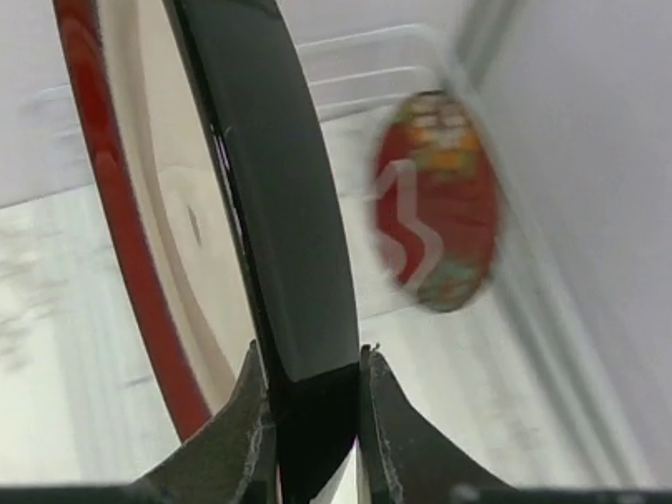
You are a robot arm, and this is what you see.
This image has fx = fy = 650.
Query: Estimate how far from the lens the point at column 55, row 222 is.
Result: 52.5 centimetres
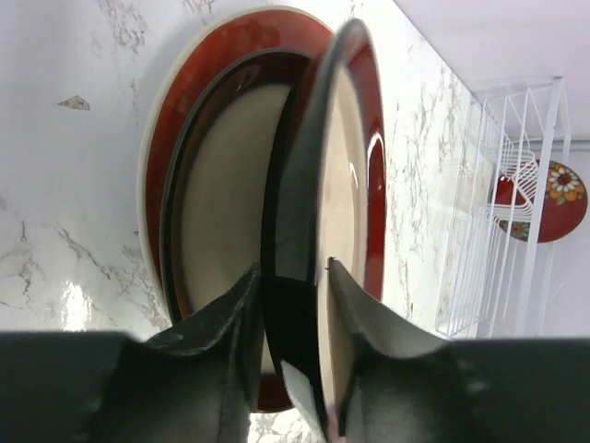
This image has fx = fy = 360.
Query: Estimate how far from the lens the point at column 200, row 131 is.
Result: 15.9 centimetres
